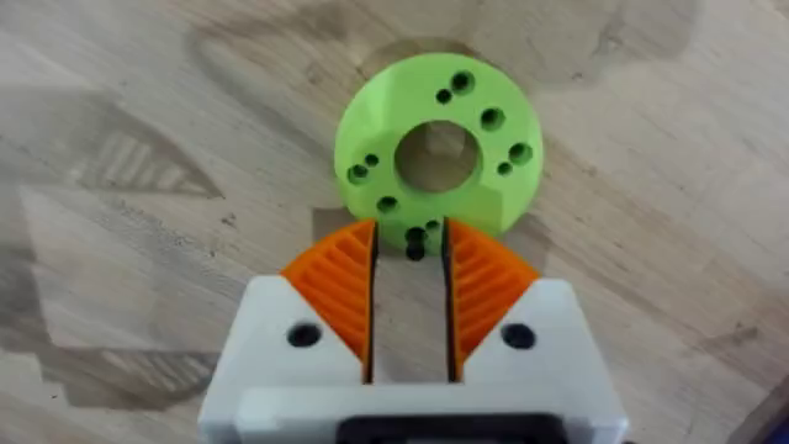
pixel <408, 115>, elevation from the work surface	0.7 inches
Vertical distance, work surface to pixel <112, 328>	0.0 inches
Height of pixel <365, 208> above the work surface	0.7 inches
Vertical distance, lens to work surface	8.0 inches
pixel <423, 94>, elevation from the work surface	0.7 inches
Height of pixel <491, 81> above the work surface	0.6 inches
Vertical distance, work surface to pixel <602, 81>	0.0 inches
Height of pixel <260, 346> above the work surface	4.6 inches
